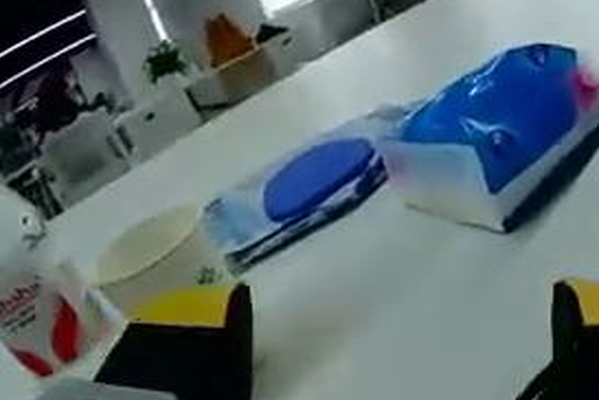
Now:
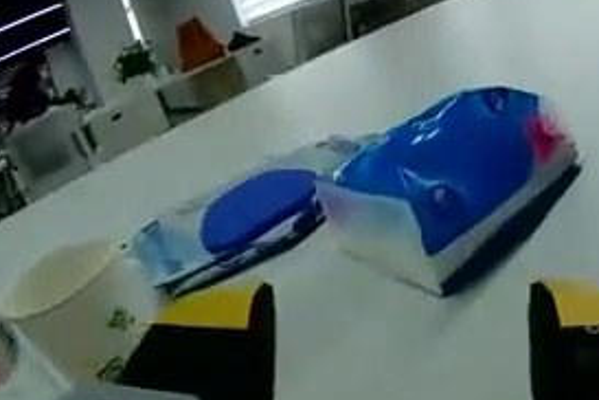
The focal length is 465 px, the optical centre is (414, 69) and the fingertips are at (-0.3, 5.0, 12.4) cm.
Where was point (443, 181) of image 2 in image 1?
[500, 126]
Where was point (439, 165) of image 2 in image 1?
[496, 113]
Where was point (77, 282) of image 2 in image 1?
[168, 244]
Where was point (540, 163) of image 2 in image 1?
[582, 111]
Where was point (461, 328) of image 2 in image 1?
[525, 259]
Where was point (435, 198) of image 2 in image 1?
[495, 142]
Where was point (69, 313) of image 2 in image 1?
[157, 275]
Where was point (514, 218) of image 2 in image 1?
[563, 160]
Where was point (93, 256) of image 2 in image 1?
[181, 219]
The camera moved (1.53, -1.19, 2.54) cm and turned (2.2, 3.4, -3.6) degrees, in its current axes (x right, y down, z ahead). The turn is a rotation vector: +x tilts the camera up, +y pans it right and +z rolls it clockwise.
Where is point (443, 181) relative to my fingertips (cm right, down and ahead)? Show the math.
Match in image 1: (500, 126)
Lens distortion: small
Corrected for the turn = (500, 126) rotated by (-2.2, -3.4, 3.6) degrees = (468, 148)
Parallax in y = 148 − 181 = -33 px
Pixels from centre = 148 − 69 = 79 px
Depth = (focal length × move down − pixels from centre × move ahead) ÷ parallax = (465 × (-1.19) − 79 × 2.54) ÷ (-33) = (-553.35 − 200.66) ÷ (-33) = -754.01 ÷ (-33) = 22.8 cm
Right of the camera = (x − centre x) × depth ÷ focal length = (443 − 414) × 22.8 ÷ 465 = 1.4 cm
Down from the camera = (y − centre y) × depth ÷ focal length = (181 − 69) × 22.8 ÷ 465 = 5.5 cm
From the fingertips = (right, down, depth) − fingertips = (1.4, 5.5, 22.8) − (-0.3, 5.0, 12.4) = (1.7, 0.5, 10.4) cm
Would the fingertips close on that exact spot? no
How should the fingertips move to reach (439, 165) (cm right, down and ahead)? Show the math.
Match in image 1: (496, 113)
Lens distortion: small
Corrected for the turn = (496, 113) rotated by (-2.2, -3.4, 3.6) degrees = (465, 135)
Parallax in y = 135 − 165 = -30 px
Pixels from centre = 135 − 69 = 66 px
Depth = (focal length × move down − pixels from centre × move ahead) ÷ parallax = (465 × (-1.19) − 66 × 2.54) ÷ (-30) = (-553.35 − 167.64) ÷ (-30) = -720.99 ÷ (-30) = 24.0 cm
Right of the camera = (x − centre x) × depth ÷ focal length = (439 − 414) × 24.0 ÷ 465 = 1.3 cm
Down from the camera = (y − centre y) × depth ÷ focal length = (165 − 69) × 24.0 ÷ 465 = 5.0 cm
From the fingertips = (right, down, depth) − fingertips = (1.3, 5.0, 24.0) − (-0.3, 5.0, 12.4) = (1.6, 0.0, 11.6) cm
Would the fingertips close on that exact spot? no
